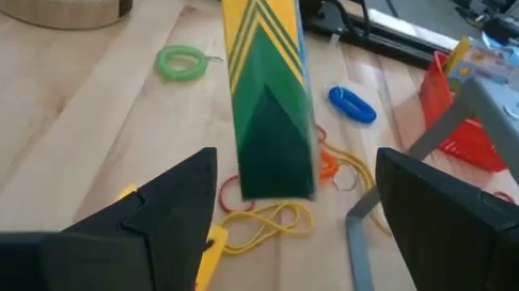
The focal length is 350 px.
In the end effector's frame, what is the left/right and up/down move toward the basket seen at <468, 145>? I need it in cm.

Right by 21.4 centimetres, down by 12.8 centimetres

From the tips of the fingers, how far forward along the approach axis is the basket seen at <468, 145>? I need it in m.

About 0.252 metres

